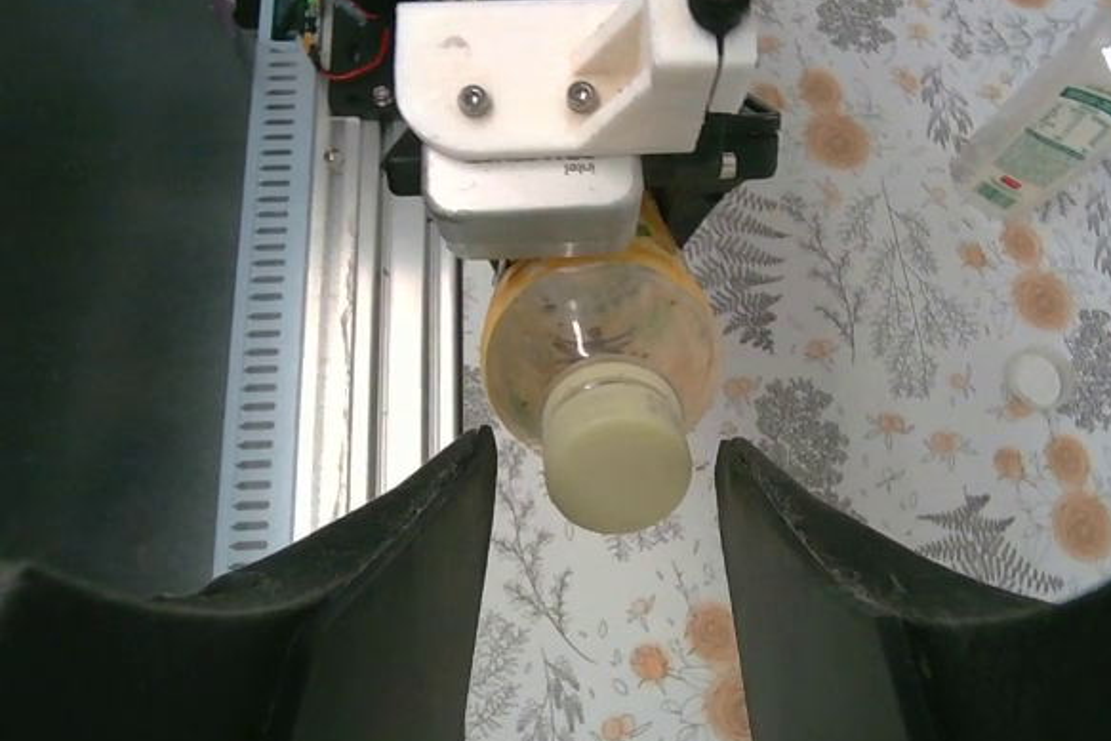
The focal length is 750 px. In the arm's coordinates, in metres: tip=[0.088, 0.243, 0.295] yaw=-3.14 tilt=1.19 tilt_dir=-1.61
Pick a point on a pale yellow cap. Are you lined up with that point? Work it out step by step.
Pale yellow cap: at (616, 454)
Spot straight below the gripper: (604, 451)
Error right in the image ~ 0.002 m
Error up in the image ~ -0.001 m
Image right, in the arm's axes = (cos(yaw), sin(yaw)) = (cos(-3.14), sin(-3.14)) = (-1.000, -0.002)
Image up, in the arm's axes = (-sin(yaw), cos(yaw)) = (0.002, -1.000)
Move = error right * image right + error up * image up = 0.002 * (-1.000, -0.002) + (-0.001) * (0.002, -1.000) = (-0.002, 0.001) m
New position = tip + move = (0.088, 0.243) + (-0.002, 0.001) = (0.086, 0.244) m
Distance to move = sqrt((-0.002)**2 + 0.001**2) = 0.002 m
Lined up (within 0.02 m)? 0.002 < 0.02, so yes
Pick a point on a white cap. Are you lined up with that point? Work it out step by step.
White cap: at (1037, 378)
Spot straight below the gripper: (604, 451)
Error right in the image ~ 0.303 m
Error up in the image ~ 0.111 m
Image right, in the arm's axes = (cos(yaw), sin(yaw)) = (cos(-3.14), sin(-3.14)) = (-1.000, -0.002)
Image up, in the arm's axes = (-sin(yaw), cos(yaw)) = (0.002, -1.000)
Move = error right * image right + error up * image up = 0.303 * (-1.000, -0.002) + 0.111 * (0.002, -1.000) = (-0.303, -0.112) m
New position = tip + move = (0.088, 0.243) + (-0.303, -0.112) = (-0.215, 0.131) m
Distance to move = sqrt((-0.303)**2 + (-0.112)**2) = 0.323 m
Lined up (within 0.02 m)? 0.323 >= 0.02, so no
